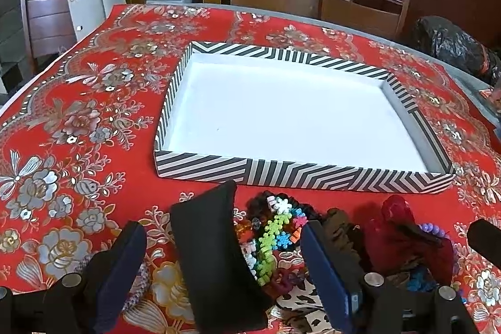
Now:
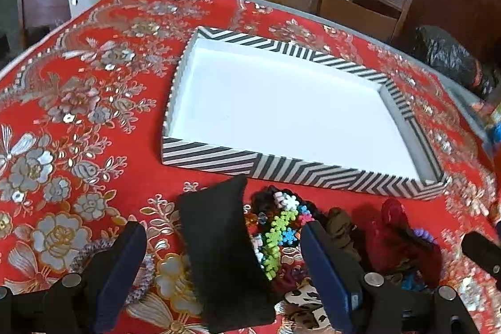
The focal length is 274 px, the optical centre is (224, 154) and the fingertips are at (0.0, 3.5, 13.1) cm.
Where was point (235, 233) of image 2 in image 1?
[226, 239]
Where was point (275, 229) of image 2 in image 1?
[268, 233]
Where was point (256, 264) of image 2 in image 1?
[247, 270]
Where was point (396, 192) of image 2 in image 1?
[401, 188]
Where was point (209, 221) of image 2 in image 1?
[202, 229]
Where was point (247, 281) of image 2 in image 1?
[239, 286]
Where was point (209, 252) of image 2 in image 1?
[201, 258]
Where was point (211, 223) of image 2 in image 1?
[203, 231]
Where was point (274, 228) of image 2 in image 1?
[267, 233]
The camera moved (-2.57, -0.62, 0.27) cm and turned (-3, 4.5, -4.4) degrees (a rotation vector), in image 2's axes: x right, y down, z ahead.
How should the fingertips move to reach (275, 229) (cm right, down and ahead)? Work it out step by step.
Match in image 1: (268, 233)
Lens distortion: small
Corrected for the turn = (268, 233) rotated by (3, -4.5, 4.4) degrees = (240, 219)
Parallax in x = 240 - 275 = -35 px
Pixels from centre = 240 - 224 = 16 px
Depth = (focal length * move right - pixels from centre * move ahead) / parallax = (274 * (-2.57) - 16 * 0.27) / (-35) = (-704.18 - 4.32) / (-35) = -708.5 / (-35) = 20.2 cm
Right of the camera ≈ 3.9 cm
Down from the camera ≈ 5.8 cm
Offset = (right, down, depth) - fingertips = (3.9, 5.8, 20.2) - (0.0, 3.5, 13.1) = (3.9, 2.3, 7.1) cm
Would the fingertips close on that exact spot? no
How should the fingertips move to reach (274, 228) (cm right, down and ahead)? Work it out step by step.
Match in image 1: (267, 233)
Lens distortion: small
Corrected for the turn = (267, 233) rotated by (3, -4.5, 4.4) degrees = (239, 219)
Parallax in x = 239 - 274 = -35 px
Pixels from centre = 239 - 224 = 15 px
Depth = (focal length * move right - pixels from centre * move ahead) / parallax = (274 * (-2.57) - 15 * 0.27) / (-35) = (-704.18 - 4.05) / (-35) = -708.23 / (-35) = 20.2 cm
Right of the camera ≈ 3.8 cm
Down from the camera ≈ 5.7 cm
Offset = (right, down, depth) - fingertips = (3.8, 5.7, 20.2) - (0.0, 3.5, 13.1) = (3.8, 2.2, 7.1) cm
Would the fingertips close on that exact spot? no
